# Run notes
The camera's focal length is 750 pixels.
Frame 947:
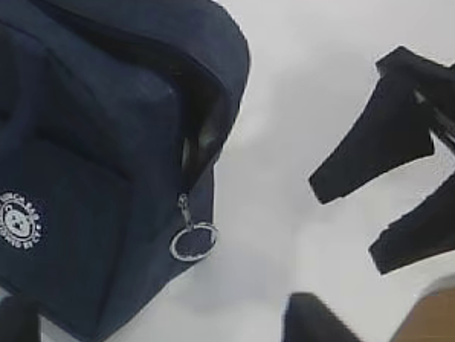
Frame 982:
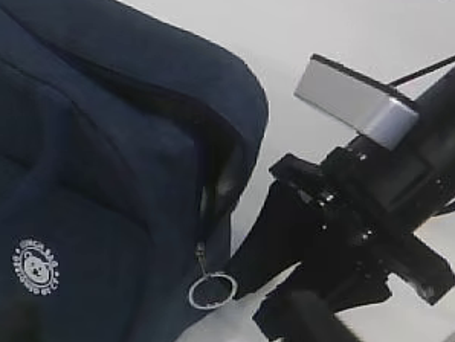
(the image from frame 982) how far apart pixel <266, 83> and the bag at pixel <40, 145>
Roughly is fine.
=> 372 millimeters
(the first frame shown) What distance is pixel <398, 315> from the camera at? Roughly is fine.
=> 502 millimeters
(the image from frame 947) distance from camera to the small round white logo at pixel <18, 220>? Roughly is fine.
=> 421 millimeters
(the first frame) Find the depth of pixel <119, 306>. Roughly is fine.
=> 434 millimeters
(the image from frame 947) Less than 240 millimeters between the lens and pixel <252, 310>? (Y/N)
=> N
